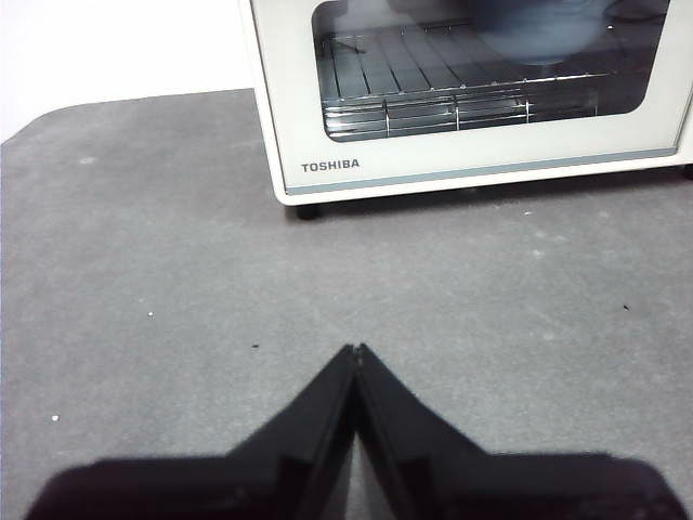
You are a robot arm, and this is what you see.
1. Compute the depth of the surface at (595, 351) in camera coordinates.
26.0 centimetres
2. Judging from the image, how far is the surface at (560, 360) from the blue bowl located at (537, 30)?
20.5 centimetres
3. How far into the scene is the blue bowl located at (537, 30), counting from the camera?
31.2 centimetres
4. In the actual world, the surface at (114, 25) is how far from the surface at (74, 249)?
38.0 centimetres
